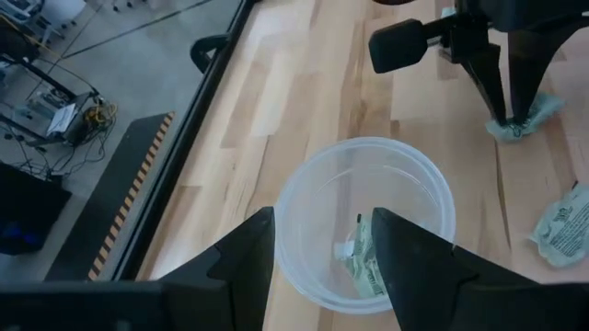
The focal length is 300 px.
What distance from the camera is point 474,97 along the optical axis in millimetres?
269

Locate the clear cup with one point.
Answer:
(304, 199)

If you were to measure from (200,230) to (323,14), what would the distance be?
352 millimetres

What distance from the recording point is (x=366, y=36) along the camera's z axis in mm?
377

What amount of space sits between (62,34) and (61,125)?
2.01m

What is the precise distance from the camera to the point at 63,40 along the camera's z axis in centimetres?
375.4

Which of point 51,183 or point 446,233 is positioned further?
point 51,183

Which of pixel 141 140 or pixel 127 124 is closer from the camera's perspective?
pixel 141 140

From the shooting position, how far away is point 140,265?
342 millimetres

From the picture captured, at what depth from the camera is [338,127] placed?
12.68 inches

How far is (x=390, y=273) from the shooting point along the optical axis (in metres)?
0.09

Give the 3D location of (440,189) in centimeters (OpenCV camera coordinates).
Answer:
(7.6, 1.2, 15.8)

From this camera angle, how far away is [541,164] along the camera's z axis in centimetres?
21.9

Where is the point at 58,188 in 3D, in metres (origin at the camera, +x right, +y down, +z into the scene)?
(-1.718, 0.143, 2.122)

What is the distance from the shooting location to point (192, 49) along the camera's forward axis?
504mm

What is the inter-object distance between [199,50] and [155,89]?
2226 millimetres

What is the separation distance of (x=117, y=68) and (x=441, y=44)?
11.649ft

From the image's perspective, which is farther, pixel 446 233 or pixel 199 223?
pixel 199 223
